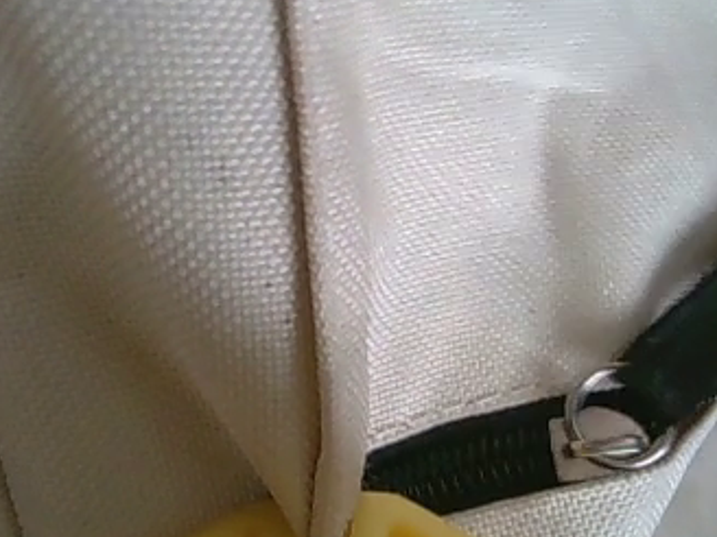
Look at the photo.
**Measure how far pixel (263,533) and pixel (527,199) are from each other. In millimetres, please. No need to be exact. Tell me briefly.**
approx 52mm

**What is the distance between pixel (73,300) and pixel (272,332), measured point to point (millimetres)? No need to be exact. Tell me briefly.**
Best guess: 19mm.

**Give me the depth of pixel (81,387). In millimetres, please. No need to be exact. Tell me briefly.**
79mm, roughly.

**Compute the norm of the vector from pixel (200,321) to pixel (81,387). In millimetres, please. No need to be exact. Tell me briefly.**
14mm or so.

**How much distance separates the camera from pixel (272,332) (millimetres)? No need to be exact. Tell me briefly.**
It's roughly 76mm from the lens.

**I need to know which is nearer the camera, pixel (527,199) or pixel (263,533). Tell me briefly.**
Pixel (263,533), it seems.

